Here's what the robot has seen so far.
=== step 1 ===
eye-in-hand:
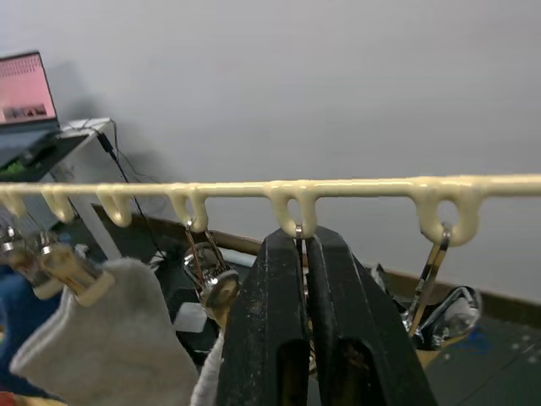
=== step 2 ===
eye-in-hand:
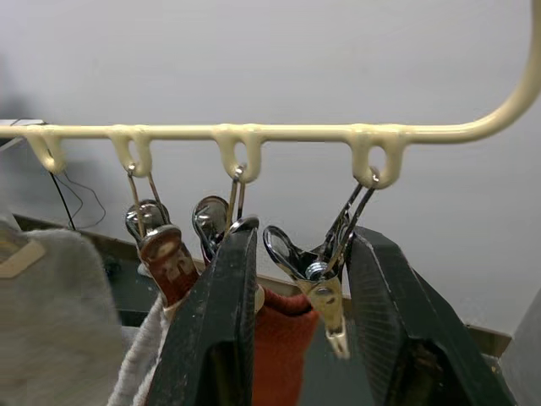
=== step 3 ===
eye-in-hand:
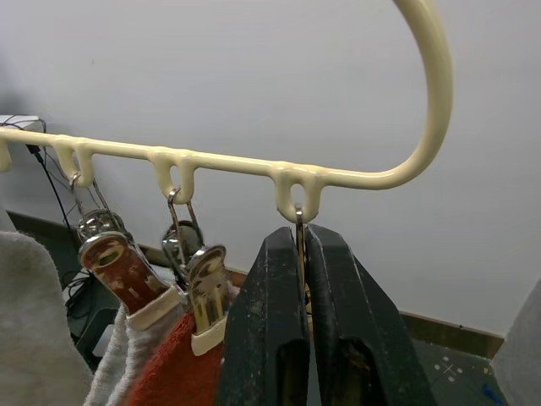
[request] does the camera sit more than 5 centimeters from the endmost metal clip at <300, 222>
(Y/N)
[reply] Y
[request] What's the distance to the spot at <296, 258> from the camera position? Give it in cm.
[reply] ~7.9 centimeters
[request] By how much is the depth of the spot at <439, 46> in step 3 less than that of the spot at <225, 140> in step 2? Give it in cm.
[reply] 3.5 centimeters
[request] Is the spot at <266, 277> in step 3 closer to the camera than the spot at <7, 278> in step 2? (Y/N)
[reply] Y
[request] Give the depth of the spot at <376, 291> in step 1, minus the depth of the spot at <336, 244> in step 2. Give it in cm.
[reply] -3.3 centimeters
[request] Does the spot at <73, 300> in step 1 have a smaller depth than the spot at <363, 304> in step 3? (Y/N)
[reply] N
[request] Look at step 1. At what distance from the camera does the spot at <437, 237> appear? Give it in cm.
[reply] ~8.7 centimeters
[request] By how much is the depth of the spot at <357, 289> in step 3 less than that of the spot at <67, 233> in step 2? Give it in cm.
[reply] 9.5 centimeters
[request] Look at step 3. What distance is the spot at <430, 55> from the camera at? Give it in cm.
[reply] ~7.3 centimeters
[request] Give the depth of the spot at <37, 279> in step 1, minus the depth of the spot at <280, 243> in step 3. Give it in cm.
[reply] 6.8 centimeters
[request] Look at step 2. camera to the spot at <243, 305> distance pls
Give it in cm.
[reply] ~6.7 centimeters
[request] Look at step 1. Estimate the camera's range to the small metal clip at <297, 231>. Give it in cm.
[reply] ~8.9 centimeters
